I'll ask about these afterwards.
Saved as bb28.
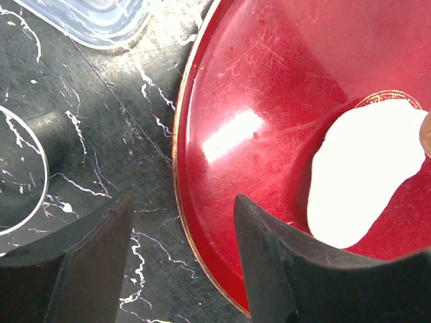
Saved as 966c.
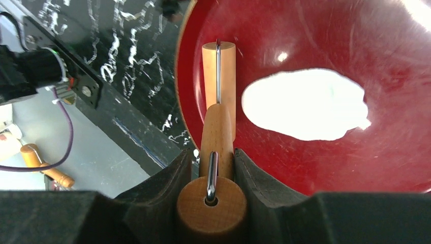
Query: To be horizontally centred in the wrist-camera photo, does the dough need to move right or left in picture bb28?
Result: Left.
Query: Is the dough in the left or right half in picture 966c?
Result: Right.
